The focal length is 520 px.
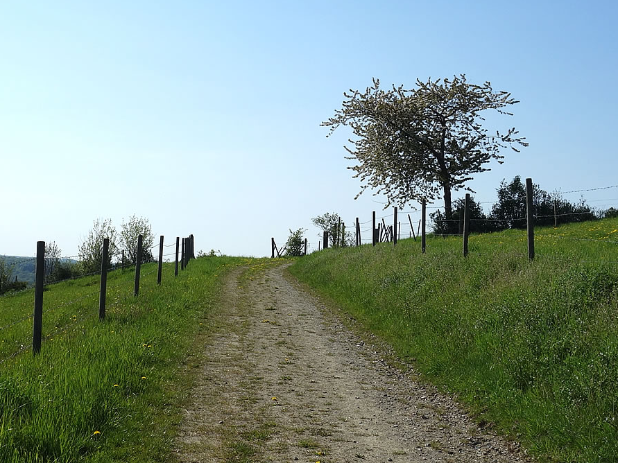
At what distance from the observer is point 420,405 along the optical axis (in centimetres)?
781

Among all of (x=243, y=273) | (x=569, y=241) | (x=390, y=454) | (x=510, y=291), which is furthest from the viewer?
(x=243, y=273)

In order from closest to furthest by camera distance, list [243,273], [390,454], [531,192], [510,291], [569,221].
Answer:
[390,454], [510,291], [531,192], [243,273], [569,221]

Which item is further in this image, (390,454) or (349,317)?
(349,317)

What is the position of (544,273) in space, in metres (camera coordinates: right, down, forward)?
(4.93, 0.88, 11.21)

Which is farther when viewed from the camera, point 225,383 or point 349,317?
point 349,317

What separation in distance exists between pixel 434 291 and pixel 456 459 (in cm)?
791

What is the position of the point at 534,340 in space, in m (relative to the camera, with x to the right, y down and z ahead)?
(3.48, 1.69, 8.26)

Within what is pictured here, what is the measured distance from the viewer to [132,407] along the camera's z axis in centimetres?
684

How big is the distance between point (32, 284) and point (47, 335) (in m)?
63.0

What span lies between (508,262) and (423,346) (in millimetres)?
4489

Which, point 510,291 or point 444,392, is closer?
point 444,392

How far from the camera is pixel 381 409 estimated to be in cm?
757

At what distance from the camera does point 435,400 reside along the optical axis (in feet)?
26.2

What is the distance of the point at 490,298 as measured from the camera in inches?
439

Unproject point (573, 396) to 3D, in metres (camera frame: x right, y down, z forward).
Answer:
(3.17, 1.99, 6.43)

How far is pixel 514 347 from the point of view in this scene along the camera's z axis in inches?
328

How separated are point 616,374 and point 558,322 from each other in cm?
233

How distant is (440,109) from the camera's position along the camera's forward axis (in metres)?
39.2

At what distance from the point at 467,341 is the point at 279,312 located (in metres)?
7.42

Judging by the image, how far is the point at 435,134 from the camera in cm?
3882

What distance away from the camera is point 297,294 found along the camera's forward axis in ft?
66.8

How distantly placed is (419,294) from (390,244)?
13.2 metres
